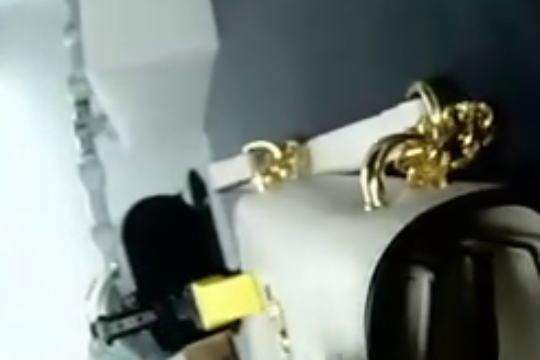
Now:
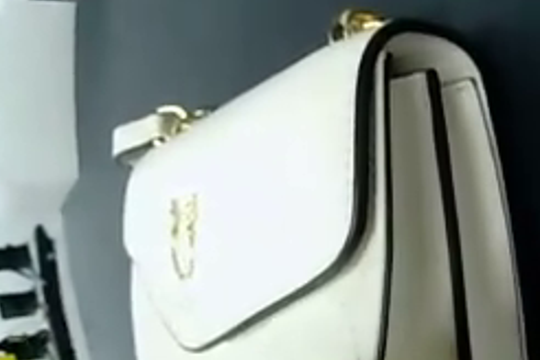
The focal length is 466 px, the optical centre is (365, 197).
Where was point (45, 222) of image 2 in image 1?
[195, 162]
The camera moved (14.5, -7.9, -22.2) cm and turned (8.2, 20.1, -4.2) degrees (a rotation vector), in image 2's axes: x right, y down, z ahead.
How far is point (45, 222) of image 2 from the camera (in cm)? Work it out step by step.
Match in image 1: (195, 162)
Lens distortion: too large to triangulate
Estimated depth ≈ 170.7 cm
